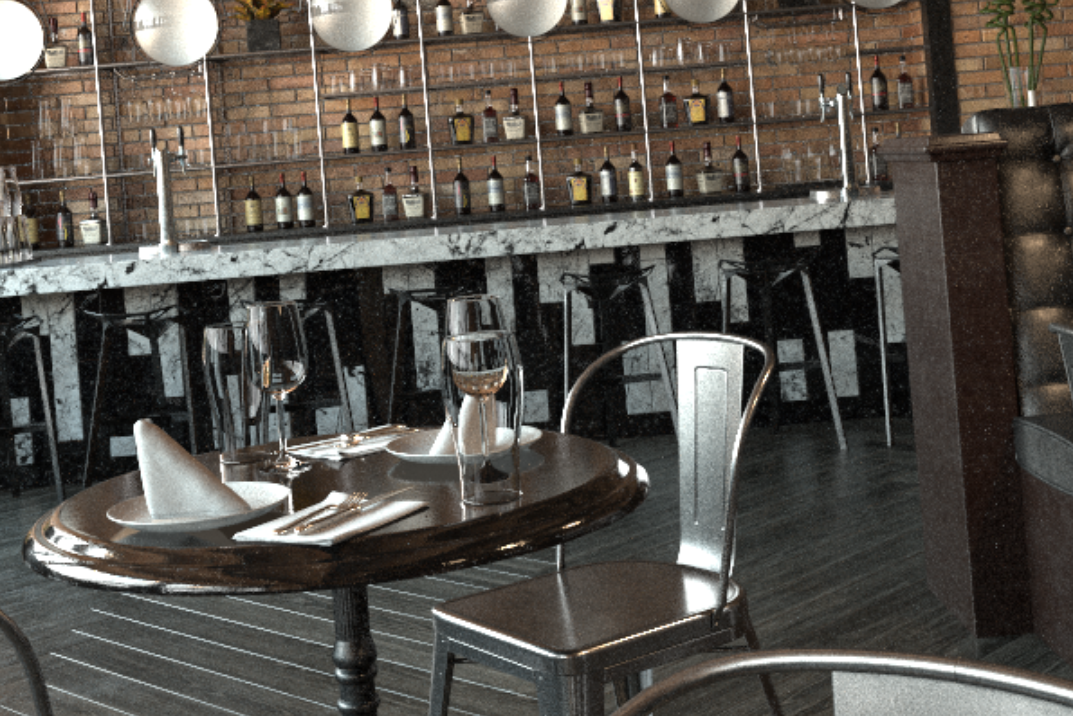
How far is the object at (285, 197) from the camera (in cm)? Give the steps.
Edge pixels: (280, 173), (285, 229)
Actual size: about 29.8 cm
Size in the image = sqrt((285 - 280)^2 + (229 - 173)^2) = 56 px
Focal length: about 1600 px
Distance from the camera = focal length * actual size / size in the image = 1600 * 29.8 / 56 = 851.4 cm
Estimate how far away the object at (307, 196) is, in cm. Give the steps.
Edge pixels: (304, 172), (306, 227)
Actual size: about 29.4 cm
Size in the image = sqrt((306 - 304)^2 + (227 - 172)^2) = 55 px
Distance from the camera = focal length * actual size / size in the image = 1600 * 29.4 / 55 = 855.3 cm
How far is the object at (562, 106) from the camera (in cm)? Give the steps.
Edge pixels: (561, 83), (565, 136)
Actual size: about 28.3 cm
Size in the image = sqrt((565 - 561)^2 + (136 - 83)^2) = 53 px
Distance from the camera = focal length * actual size / size in the image = 1600 * 28.3 / 53 = 854.3 cm
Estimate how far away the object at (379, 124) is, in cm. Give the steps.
Edge pixels: (376, 96), (381, 151)
Actual size: about 29.3 cm
Size in the image = sqrt((381 - 376)^2 + (151 - 96)^2) = 55 px
Distance from the camera = focal length * actual size / size in the image = 1600 * 29.3 / 55 = 852.4 cm
